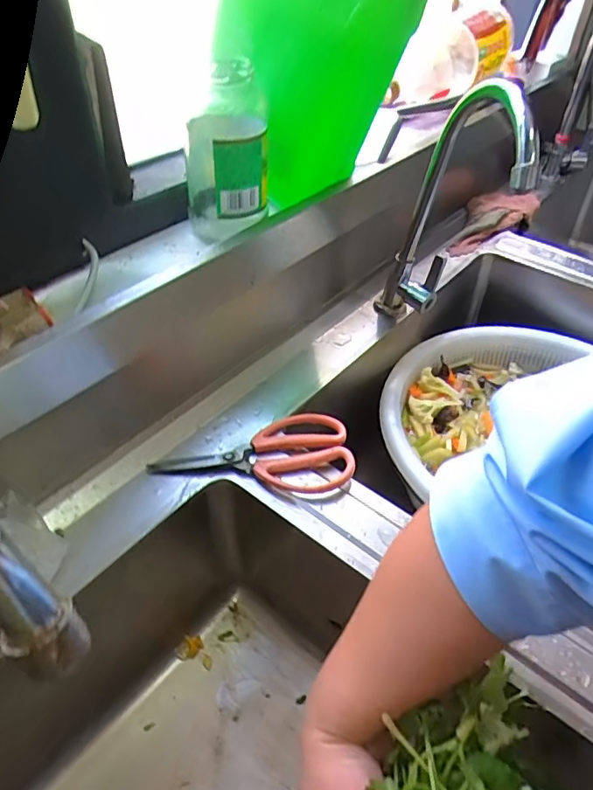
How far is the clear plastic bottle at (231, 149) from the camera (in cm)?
55.9
